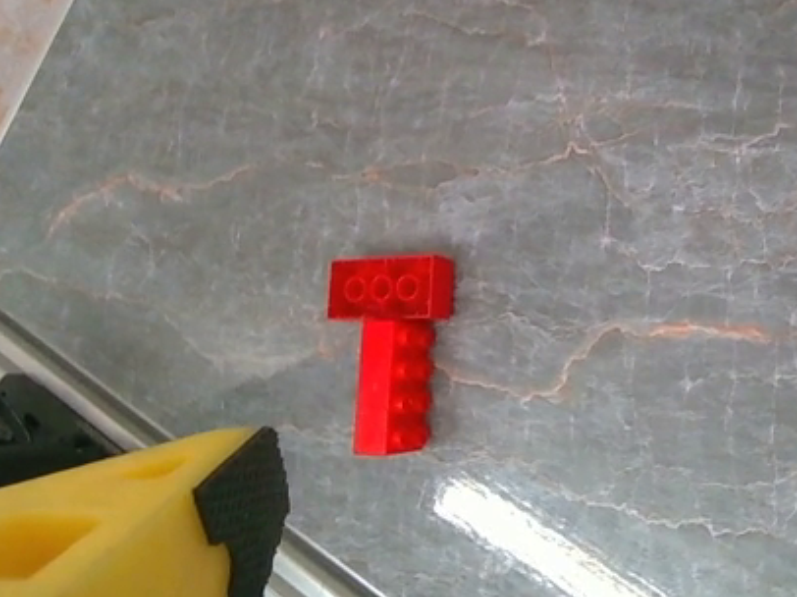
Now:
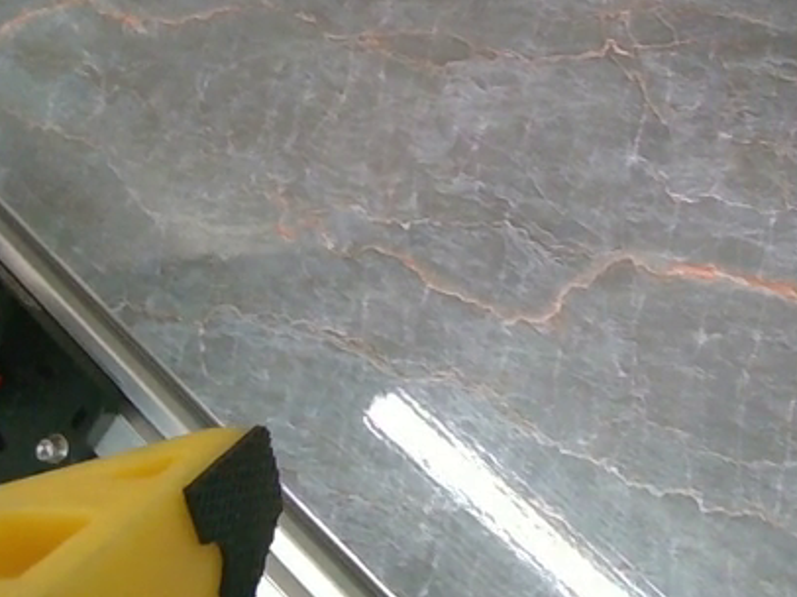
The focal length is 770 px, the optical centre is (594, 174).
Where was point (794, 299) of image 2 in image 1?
[758, 338]
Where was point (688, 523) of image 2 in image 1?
[703, 548]
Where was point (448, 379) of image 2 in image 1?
[482, 458]
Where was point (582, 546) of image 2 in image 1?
[617, 584]
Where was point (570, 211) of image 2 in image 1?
[561, 294]
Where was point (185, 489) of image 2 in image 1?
on the gripper
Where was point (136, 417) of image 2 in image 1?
hidden
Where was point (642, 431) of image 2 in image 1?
[652, 474]
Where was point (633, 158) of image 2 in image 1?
[605, 240]
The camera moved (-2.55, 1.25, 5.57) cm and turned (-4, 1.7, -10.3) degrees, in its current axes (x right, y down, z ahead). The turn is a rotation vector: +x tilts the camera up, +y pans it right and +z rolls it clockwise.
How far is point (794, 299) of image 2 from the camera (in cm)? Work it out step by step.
In image 1: (758, 338)
Lens distortion: small
With the camera's turn undone = (758, 338) rotated by (4, -1.7, 10.3) degrees = (706, 306)
Parallax in x = 706 - 794 = -88 px
Pixels from centre = 706 - 594 = 112 px
Depth = (focal length * move right - pixels from centre * move ahead) / parallax = (770 * (-2.55) - 112 * 5.57) / (-88) = (-1963.5 - 623.84) / (-88) = -2587.34 / (-88) = 29.4 cm
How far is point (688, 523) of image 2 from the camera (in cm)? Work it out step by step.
In image 1: (703, 548)
Lens distortion: small
With the camera's turn undone = (703, 548) rotated by (4, -1.7, 10.3) degrees = (615, 494)
Parallax in x = 615 - 688 = -73 px
Pixels from centre = 615 - 594 = 21 px
Depth = (focal length * move right - pixels from centre * move ahead) / parallax = (770 * (-2.55) - 21 * 5.57) / (-73) = (-1963.5 - 116.97) / (-73) = -2080.47 / (-73) = 28.5 cm
